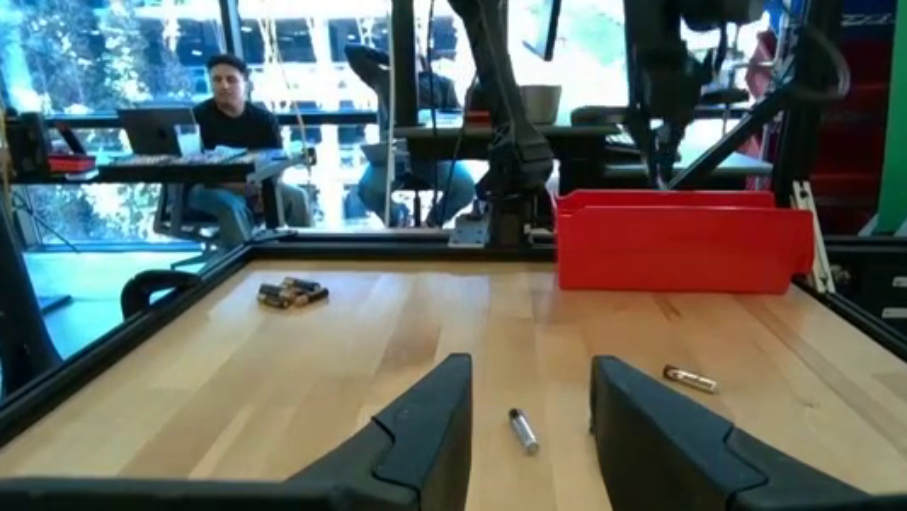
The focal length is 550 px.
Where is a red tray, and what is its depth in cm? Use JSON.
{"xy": [657, 242], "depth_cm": 60.1}
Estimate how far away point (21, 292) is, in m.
1.802
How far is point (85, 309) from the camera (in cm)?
273.8
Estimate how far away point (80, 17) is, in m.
3.184
